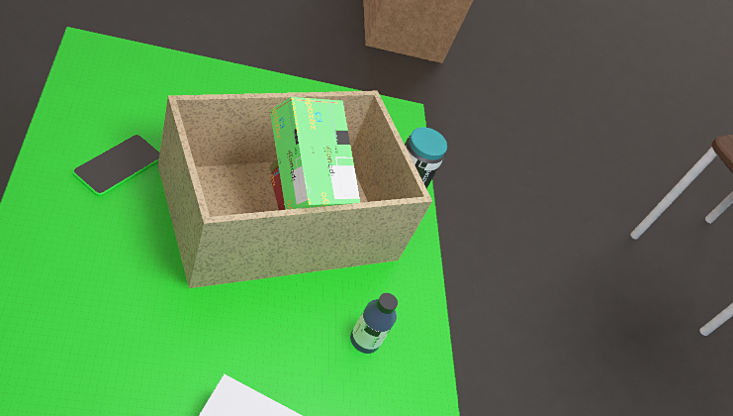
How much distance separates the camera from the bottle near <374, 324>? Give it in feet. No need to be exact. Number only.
4

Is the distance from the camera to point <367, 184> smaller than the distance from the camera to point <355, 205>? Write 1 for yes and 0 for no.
0

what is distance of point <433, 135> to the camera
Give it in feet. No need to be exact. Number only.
4

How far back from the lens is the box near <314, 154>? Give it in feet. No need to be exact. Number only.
4

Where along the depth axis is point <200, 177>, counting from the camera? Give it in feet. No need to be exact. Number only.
4

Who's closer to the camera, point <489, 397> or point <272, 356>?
point <272, 356>

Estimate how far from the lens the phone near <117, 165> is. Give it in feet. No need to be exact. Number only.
4

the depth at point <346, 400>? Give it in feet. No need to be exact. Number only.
4

